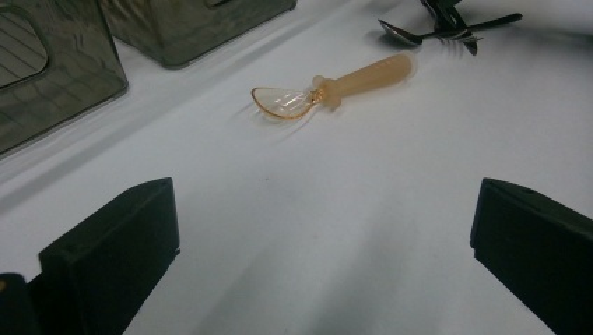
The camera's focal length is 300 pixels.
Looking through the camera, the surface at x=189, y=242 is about 0.132 meters away.
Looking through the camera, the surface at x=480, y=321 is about 0.124 meters away.
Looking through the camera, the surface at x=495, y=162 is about 0.184 meters away.
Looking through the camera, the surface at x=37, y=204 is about 0.136 meters away.
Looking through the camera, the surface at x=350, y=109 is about 0.200 meters away.
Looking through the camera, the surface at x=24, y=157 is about 0.151 meters away.
